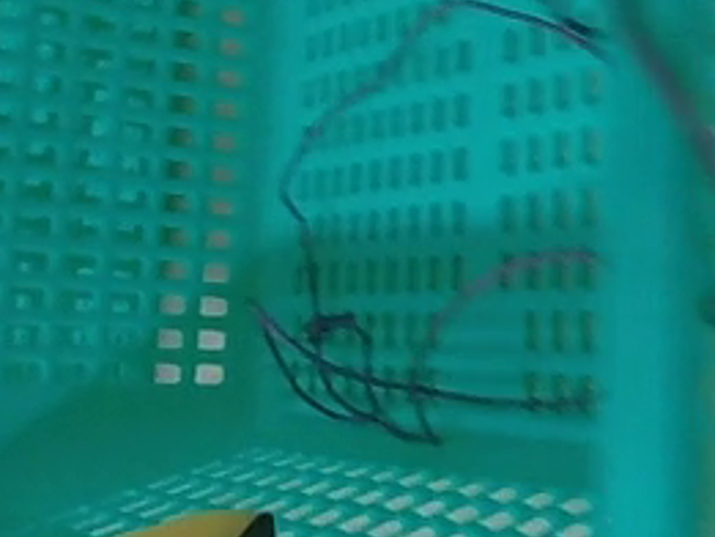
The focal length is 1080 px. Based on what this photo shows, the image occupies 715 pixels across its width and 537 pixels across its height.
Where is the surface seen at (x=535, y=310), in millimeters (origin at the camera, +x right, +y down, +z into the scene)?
(45, 10, 266)

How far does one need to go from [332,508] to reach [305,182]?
0.114 metres

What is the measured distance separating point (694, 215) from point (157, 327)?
0.233 m

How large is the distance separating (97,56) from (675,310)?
24.9 centimetres

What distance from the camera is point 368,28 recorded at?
32.7cm

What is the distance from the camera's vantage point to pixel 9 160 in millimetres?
316

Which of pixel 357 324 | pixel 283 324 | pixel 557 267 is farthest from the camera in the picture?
pixel 283 324

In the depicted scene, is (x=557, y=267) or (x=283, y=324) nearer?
(x=557, y=267)

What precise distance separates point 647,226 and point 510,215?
156 mm

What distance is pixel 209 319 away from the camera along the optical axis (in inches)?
13.30

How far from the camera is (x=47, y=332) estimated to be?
12.58 inches

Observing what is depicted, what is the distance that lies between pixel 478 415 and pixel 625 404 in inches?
6.12

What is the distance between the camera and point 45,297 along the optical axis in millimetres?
320

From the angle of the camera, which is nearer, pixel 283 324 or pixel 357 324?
pixel 357 324

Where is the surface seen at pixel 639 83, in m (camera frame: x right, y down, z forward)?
(0.034, -0.022, 0.126)

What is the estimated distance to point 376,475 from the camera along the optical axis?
282 millimetres

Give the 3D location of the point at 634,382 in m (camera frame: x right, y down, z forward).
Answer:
(0.032, 0.013, 0.123)

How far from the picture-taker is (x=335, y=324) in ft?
1.048

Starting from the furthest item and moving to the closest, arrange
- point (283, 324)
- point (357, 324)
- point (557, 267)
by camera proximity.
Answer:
point (283, 324), point (357, 324), point (557, 267)

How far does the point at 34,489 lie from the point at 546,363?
139 mm

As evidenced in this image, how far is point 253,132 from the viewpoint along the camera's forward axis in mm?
347

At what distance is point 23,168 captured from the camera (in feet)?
1.042
